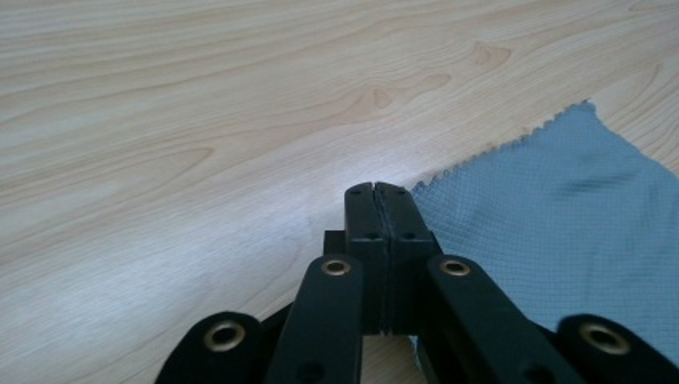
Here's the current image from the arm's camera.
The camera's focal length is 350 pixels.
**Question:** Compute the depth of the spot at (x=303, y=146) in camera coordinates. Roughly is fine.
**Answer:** 0.19 meters.

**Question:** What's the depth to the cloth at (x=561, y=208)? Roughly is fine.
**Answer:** 0.20 meters.

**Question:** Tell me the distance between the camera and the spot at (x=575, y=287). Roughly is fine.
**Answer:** 0.18 meters.

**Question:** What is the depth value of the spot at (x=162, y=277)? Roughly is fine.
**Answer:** 0.14 meters.

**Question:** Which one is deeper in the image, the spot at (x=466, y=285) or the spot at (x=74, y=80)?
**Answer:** The spot at (x=74, y=80).

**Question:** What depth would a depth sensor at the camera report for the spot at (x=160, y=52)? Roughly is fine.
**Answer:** 0.20 meters.

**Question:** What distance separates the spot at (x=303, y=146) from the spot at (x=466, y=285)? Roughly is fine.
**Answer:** 0.14 meters.

